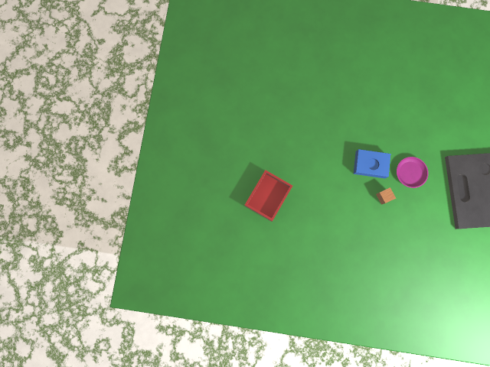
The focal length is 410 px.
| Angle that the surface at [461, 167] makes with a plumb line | 90 degrees |
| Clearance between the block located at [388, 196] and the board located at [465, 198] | 12.2 cm |
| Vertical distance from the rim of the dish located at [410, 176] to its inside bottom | 0.8 cm |
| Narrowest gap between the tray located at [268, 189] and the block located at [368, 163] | 13.1 cm |
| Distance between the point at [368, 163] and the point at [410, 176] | 9.4 cm |
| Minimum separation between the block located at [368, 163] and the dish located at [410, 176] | 1.8 cm |
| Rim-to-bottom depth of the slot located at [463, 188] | 0.9 cm |
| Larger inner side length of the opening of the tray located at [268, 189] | 7.5 cm |
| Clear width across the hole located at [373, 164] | 2.4 cm |
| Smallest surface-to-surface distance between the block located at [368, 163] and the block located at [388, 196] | 2.2 cm |
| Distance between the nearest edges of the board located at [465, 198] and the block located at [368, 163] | 12.0 cm |
